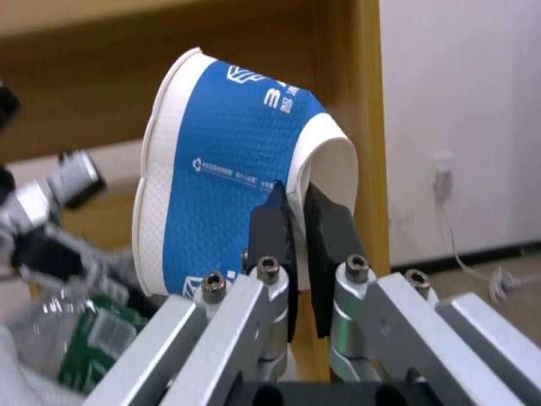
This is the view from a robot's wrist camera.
> In this image, which is closer: the surface at (322, 278) or the surface at (118, 286)?
surface at (322, 278)
> If I'm looking through this camera, how far away is the surface at (482, 144)? (Unit: inches)
43.4
> How much distance separates the camera from the surface at (214, 291)? (Unit: inches)
3.3
> Which is the far one, the surface at (343, 236) or the surface at (301, 62)?
surface at (301, 62)
> At what distance from the camera does the surface at (507, 97) appear? (Unit: inches)
42.6
